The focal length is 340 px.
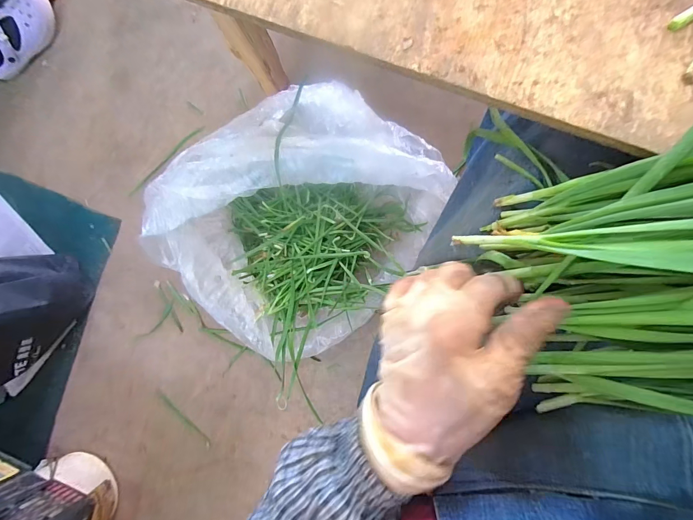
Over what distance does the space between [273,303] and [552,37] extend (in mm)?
540

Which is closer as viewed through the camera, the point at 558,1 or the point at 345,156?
the point at 558,1

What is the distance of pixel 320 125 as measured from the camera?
570mm

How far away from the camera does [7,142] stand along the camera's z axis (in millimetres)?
863

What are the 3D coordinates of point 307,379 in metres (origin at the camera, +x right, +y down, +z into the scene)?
(-0.087, 0.270, 0.778)

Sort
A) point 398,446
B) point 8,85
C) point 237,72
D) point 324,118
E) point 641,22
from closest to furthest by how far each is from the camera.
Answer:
point 398,446, point 641,22, point 324,118, point 237,72, point 8,85

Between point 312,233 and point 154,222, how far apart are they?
27.3 cm

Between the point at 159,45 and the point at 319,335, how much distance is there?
78.8cm

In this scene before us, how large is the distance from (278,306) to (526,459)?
1.572ft

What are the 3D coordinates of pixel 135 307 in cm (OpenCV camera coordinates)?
(-52.1, 11.7, 85.0)

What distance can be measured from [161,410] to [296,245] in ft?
1.899

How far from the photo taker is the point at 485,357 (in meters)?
0.172

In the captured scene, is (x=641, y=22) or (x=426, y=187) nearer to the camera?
(x=641, y=22)

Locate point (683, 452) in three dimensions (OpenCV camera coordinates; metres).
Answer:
(0.207, 0.118, 0.211)

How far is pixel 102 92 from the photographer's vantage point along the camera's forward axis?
851 mm

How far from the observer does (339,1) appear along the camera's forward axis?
8.97 inches

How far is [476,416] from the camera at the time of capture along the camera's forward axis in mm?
170

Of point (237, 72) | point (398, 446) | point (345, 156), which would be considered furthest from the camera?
point (237, 72)

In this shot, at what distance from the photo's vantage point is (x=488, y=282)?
0.634ft

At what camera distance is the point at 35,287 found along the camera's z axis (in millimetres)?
790

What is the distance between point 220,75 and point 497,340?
84.2 centimetres

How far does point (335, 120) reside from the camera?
22.76 inches

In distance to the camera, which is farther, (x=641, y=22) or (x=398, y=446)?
(x=641, y=22)
